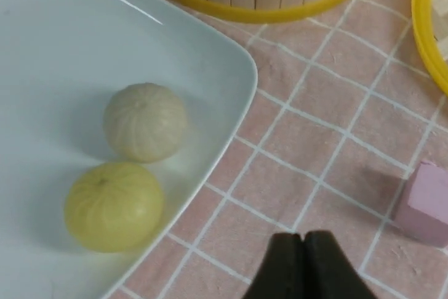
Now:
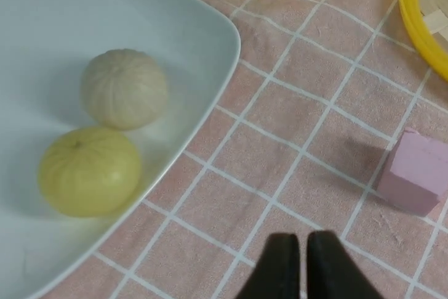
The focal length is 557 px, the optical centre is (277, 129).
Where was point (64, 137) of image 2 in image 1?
[89, 175]
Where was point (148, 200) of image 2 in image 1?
[170, 232]
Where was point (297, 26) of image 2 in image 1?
[312, 53]
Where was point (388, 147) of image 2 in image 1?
[404, 176]
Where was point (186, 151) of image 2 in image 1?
[206, 183]
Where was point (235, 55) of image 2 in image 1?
[252, 85]
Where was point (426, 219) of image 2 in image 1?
[444, 250]
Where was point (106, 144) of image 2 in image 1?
[129, 181]
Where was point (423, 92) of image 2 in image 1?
[438, 118]
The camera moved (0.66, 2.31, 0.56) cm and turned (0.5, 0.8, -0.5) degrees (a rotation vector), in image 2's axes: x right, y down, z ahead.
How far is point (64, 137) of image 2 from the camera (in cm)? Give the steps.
Match in image 1: (89, 175)
Lens distortion: small
With the camera's turn undone = (89, 175) rotated by (-0.5, -0.8, 0.5) degrees = (80, 178)
Disparity in y = 178 - 137 = 41 px
Pixels from centre = 178 - 129 = 49 px
Depth = (focal length * move down - pixels from centre * move ahead) / disparity = (557 * 2.31 - 49 * 0.56) / 41 = (1286.67 - 27.44) / 41 = 1259.23 / 41 = 30.7 cm
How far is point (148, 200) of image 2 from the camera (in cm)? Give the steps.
Match in image 1: (170, 232)
Lens distortion: small
With the camera's turn undone = (170, 232) rotated by (-0.5, -0.8, 0.5) degrees = (161, 236)
Disparity in y = 236 - 200 = 36 px
Pixels from centre = 236 - 129 = 107 px
Depth = (focal length * move down - pixels from centre * move ahead) / disparity = (557 * 2.31 - 107 * 0.56) / 36 = (1286.67 - 59.92) / 36 = 1226.75 / 36 = 34.1 cm
